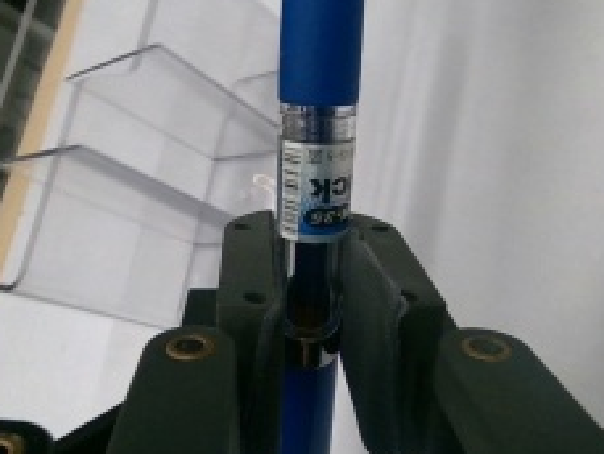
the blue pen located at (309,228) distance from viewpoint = 89 mm
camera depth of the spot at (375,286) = 86 mm
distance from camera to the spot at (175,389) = 63 mm
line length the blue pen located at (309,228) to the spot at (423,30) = 164 mm
